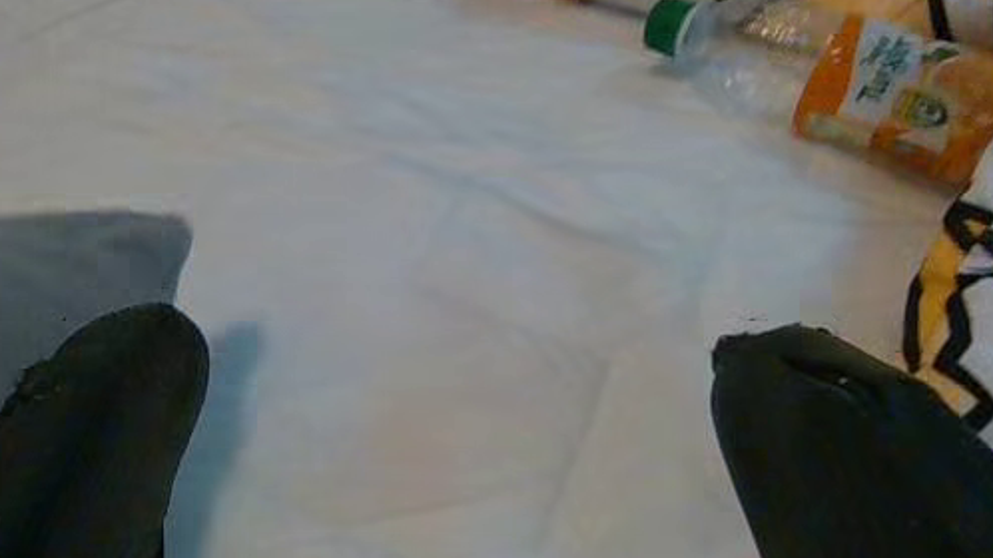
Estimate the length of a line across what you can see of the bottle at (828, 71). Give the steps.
Real size ≈ 5.6 cm
Endpoints: (808, 136), (847, 14)
Apparent size = sqrt((847 - 808)^2 + (136 - 14)^2) = 128 px
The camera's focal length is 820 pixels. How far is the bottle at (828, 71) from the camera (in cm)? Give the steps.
Depth = focal length * real size / apparent size = 820 * 5.6 / 128 = 35.9 cm
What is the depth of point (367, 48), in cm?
50.0
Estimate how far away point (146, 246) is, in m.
0.278
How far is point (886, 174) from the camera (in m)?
0.361
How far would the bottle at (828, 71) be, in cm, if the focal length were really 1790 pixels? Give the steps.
Depth = focal length * real size / apparent size = 1790 * 5.6 / 128 = 78.3 cm
